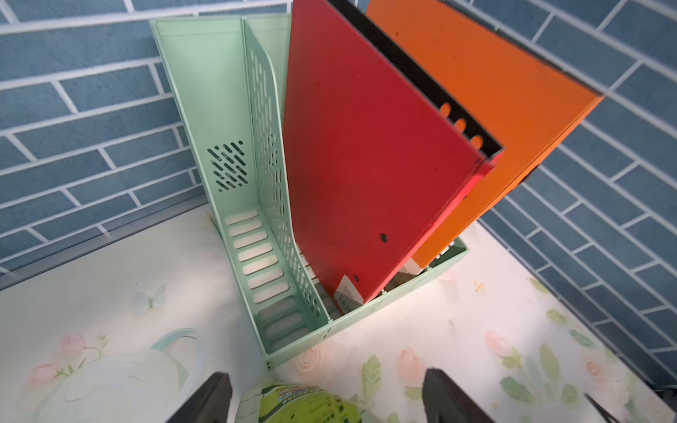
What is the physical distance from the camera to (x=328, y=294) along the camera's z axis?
0.40 metres

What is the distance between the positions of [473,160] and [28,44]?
1.294ft

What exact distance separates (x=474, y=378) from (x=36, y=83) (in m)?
0.64

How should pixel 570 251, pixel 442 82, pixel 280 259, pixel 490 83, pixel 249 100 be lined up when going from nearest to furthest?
pixel 490 83 → pixel 442 82 → pixel 249 100 → pixel 280 259 → pixel 570 251

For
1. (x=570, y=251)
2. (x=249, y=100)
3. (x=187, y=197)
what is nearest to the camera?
(x=249, y=100)

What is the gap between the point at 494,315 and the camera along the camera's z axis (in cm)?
45.1

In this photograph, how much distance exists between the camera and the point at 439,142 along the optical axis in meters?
0.17

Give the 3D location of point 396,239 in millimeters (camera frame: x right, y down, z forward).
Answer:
(51, 24, 233)

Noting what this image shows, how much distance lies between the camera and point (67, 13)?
241mm

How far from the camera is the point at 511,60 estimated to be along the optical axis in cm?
22.7

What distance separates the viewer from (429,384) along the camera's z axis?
86 millimetres

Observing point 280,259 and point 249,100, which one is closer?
point 249,100

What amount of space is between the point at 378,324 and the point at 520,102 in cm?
31.8

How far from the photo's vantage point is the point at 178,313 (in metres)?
0.35

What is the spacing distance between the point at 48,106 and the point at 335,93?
311mm

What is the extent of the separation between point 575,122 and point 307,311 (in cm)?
35.5

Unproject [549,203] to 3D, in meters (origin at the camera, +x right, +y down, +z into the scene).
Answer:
(0.399, -0.013, 0.509)

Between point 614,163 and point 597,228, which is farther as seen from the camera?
point 597,228

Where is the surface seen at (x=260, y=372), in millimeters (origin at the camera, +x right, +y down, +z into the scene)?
(-107, 205, 332)

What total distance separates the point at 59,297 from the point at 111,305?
69 mm

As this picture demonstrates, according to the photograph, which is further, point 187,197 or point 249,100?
point 187,197

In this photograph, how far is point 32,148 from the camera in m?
0.28

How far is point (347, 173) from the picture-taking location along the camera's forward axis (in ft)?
0.86
